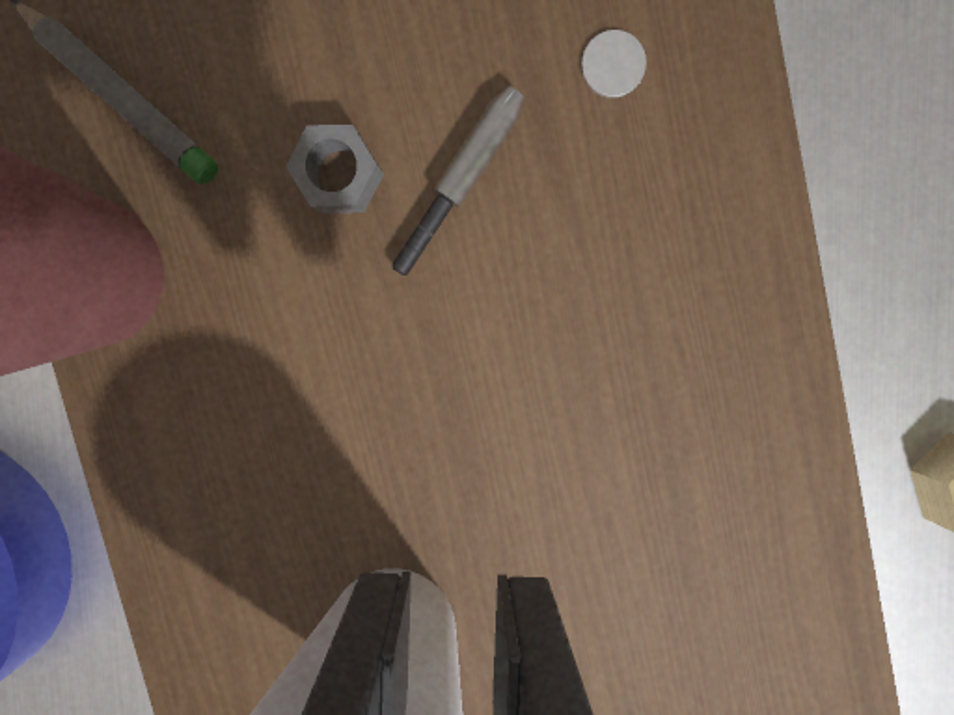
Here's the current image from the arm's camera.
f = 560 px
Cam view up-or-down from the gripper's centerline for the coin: Up
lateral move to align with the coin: Right by 53 millimetres
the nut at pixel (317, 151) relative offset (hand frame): Left by 47 millimetres / up by 113 millimetres / forward by 95 millimetres
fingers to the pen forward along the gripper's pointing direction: 96 millimetres
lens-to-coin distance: 187 millimetres
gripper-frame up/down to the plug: Up by 105 millimetres
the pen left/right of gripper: Left
